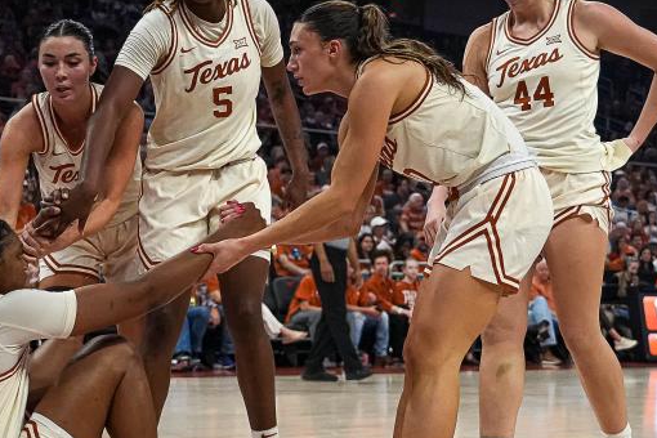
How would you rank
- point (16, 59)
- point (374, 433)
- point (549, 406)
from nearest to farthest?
1. point (374, 433)
2. point (549, 406)
3. point (16, 59)

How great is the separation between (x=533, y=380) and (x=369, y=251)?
2.68m

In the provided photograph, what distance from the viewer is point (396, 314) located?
14053mm

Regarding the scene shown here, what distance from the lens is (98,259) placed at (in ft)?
14.7

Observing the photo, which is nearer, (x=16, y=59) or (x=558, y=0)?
(x=558, y=0)

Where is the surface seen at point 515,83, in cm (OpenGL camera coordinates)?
(71, 51, -485)

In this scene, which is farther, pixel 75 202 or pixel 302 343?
pixel 302 343

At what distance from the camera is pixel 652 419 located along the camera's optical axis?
8.42m

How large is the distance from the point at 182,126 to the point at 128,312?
1.17 meters

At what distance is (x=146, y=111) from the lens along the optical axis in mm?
19767

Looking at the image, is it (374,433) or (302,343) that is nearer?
(374,433)

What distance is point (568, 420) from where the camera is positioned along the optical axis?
322 inches

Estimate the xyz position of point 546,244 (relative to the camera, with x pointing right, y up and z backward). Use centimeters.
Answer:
(82, -9, -482)

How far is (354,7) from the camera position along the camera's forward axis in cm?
380

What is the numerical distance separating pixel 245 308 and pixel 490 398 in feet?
3.20

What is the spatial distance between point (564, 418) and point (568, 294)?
3.86 meters

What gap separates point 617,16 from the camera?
483 cm

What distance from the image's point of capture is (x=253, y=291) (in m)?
4.38

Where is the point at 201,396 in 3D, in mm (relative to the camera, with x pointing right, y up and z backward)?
(-970, -1354, -9681)

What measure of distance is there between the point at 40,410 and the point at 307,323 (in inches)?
388

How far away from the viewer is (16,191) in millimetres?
4277

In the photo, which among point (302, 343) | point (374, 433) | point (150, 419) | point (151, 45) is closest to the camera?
point (150, 419)

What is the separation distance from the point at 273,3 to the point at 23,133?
23.7m
